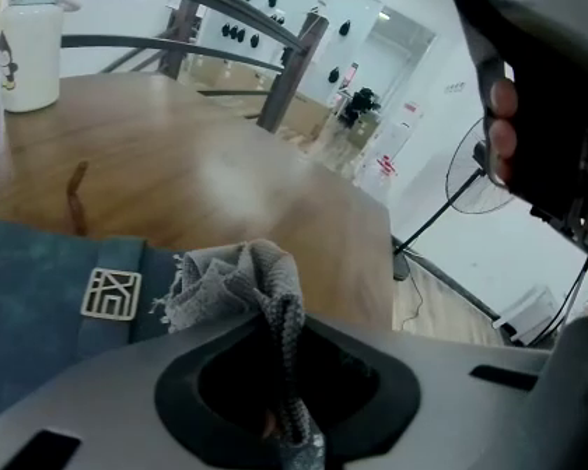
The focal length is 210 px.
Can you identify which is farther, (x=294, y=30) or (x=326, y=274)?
(x=294, y=30)

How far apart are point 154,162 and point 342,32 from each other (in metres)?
3.743

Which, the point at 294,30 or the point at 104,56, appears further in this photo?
the point at 294,30

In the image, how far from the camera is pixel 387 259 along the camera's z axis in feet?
0.815

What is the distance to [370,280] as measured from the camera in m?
0.209

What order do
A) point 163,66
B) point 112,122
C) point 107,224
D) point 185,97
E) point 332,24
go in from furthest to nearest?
1. point 332,24
2. point 163,66
3. point 185,97
4. point 112,122
5. point 107,224

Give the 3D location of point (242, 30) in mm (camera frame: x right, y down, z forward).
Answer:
(-818, -3451, 2516)

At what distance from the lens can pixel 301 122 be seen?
287.7 centimetres

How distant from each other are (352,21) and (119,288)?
3928 mm

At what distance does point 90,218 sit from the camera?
110 millimetres

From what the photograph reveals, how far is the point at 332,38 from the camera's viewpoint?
238.2cm

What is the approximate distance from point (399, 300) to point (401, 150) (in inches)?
61.91

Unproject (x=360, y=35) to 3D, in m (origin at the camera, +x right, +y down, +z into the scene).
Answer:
(1.062, -2.918, 2.267)

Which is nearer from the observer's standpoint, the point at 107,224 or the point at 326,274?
the point at 107,224

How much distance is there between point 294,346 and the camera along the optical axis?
9.6 cm

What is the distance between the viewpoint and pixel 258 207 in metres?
0.203

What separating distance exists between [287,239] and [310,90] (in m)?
3.551

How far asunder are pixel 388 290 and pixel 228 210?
178 millimetres

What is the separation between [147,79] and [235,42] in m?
3.858

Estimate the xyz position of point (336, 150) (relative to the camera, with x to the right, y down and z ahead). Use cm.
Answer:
(71.5, -137.3, 324.3)

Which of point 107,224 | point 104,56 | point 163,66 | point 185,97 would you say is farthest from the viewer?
point 163,66

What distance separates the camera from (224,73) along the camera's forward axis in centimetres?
262.6

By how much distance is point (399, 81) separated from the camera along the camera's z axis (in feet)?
11.645
